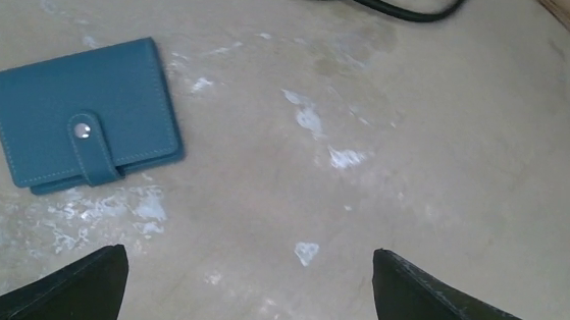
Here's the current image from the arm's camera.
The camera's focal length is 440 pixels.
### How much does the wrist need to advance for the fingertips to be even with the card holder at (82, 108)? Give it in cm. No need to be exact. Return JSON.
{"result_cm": 13}

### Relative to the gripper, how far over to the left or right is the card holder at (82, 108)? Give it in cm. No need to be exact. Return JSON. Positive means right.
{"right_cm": -11}

